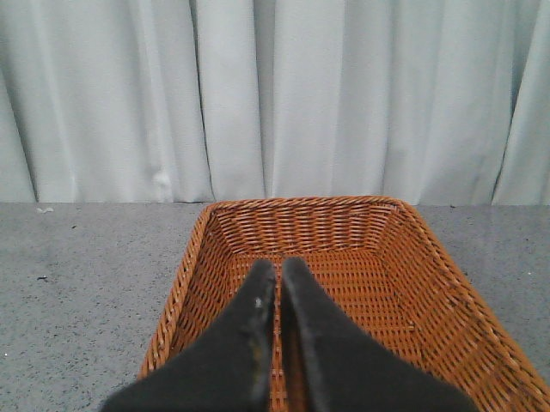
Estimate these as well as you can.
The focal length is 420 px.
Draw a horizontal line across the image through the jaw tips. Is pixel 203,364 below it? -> yes
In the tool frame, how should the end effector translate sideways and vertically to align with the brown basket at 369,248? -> right 4.6in, down 6.8in
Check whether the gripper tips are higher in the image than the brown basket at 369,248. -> no
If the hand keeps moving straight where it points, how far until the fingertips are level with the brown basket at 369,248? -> 13.7in
